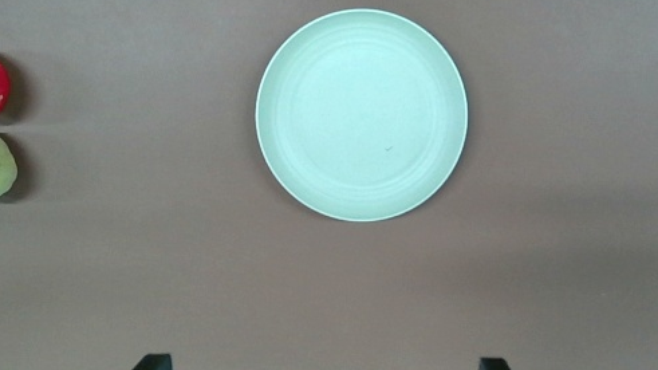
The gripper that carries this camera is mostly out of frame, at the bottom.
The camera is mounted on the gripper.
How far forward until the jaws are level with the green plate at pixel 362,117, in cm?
41.9 cm
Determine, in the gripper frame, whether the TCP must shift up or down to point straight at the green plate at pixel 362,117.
up
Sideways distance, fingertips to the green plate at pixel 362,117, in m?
right: 0.012 m
